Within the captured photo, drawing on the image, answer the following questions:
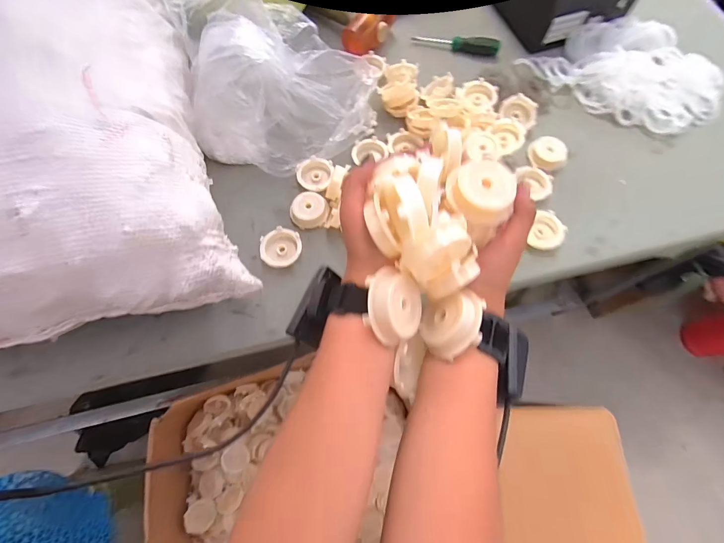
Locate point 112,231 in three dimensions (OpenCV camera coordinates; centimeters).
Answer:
(-23.8, -3.8, 33.2)

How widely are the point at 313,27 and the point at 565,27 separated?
0.445 meters

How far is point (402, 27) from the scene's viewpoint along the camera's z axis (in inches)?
25.73

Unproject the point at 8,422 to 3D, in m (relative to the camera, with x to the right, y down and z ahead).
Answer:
(-1.133, 0.483, 1.118)

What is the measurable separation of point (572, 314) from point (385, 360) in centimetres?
121.7

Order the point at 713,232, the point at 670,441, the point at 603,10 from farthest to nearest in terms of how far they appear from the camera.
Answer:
the point at 670,441 → the point at 603,10 → the point at 713,232

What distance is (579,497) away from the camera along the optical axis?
582mm

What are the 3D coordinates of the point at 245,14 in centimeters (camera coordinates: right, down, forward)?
(-16.4, -36.2, 49.0)

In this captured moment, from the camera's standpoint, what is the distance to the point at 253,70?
0.477 meters

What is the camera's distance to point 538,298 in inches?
41.73

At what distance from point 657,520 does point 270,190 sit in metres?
1.342

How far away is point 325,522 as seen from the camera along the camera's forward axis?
0.209 metres

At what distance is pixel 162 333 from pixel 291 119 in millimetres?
379

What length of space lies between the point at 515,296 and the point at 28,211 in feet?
3.603

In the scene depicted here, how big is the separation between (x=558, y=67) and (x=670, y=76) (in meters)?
0.184

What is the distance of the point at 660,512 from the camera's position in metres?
0.975

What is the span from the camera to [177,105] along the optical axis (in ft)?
1.464

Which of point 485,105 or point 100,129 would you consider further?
point 485,105

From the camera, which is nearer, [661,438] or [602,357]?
[661,438]

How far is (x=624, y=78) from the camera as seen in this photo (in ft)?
1.902

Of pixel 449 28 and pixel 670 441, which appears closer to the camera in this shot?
pixel 449 28

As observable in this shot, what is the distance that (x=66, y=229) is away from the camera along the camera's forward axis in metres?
0.314

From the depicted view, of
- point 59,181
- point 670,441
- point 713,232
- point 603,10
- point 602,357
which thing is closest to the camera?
point 59,181
